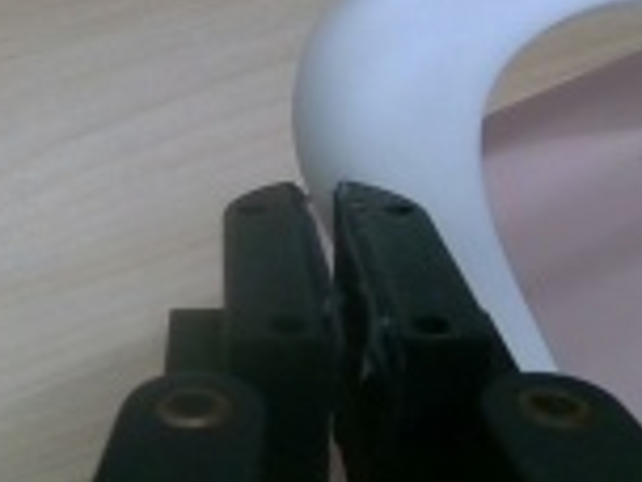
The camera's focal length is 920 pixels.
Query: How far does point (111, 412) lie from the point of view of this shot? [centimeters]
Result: Roughly 29.3 centimeters from the viewpoint.
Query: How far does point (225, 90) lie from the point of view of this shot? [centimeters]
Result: Roughly 31.8 centimeters from the viewpoint.
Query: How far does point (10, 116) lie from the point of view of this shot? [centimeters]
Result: Roughly 29.2 centimeters from the viewpoint.
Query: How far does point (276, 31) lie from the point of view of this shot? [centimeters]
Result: Roughly 32.7 centimeters from the viewpoint.
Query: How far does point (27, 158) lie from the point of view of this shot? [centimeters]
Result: Roughly 29.3 centimeters from the viewpoint.
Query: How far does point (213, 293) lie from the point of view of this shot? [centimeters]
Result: Roughly 30.8 centimeters from the viewpoint.
